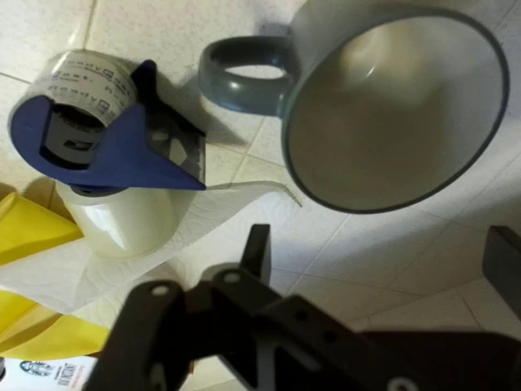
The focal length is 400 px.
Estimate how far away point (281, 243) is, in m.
0.351
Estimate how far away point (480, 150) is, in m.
0.186
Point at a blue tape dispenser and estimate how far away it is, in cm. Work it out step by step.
Position in the image: (125, 149)
Edges: (8, 121), (186, 119)
Span in pixels = √((186 − 8)² + (121 − 119)²) = 178 px
Actual span ≈ 9.4 cm
Distance = focal length × actual span ÷ span in pixels = 400 × 9.4 ÷ 178 = 21.1 cm
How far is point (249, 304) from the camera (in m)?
0.101
